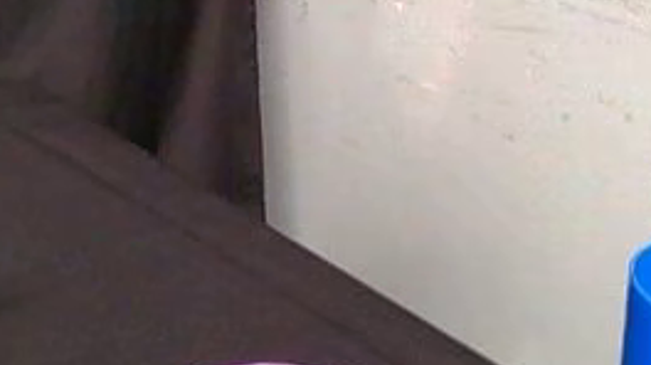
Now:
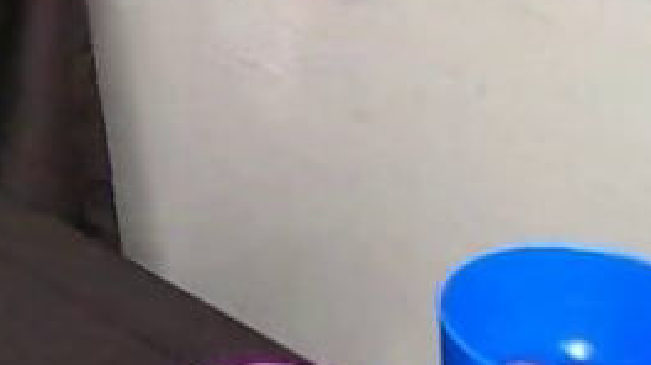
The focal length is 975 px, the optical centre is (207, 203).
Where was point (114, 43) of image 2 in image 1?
[273, 49]
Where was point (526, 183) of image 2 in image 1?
out of view
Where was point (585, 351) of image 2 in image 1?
out of view
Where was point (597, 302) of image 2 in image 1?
out of view
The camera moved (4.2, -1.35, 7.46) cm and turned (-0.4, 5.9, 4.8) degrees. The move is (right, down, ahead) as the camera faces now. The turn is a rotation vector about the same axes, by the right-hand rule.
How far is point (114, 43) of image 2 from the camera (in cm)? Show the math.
Same point in image 1: (273, 49)
Lens distortion: small
Without the rotation = (273, 49) rotated by (0.4, -5.9, -4.8) degrees = (159, 41)
Disparity in x = 159 − 114 = 45 px
Pixels from centre = 159 − 207 = -48 px
Depth = (focal length × move right − pixels from centre × move ahead) ÷ disparity = (975 × 4.2 − (-48) × 7.46) ÷ 45 = (4095 − (-358.08)) ÷ 45 = 4453.08 ÷ 45 = 99.0 cm
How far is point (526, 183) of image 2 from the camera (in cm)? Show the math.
Same point in image 1: out of view, so can't triangulate
Depth ≈ 67.2 cm
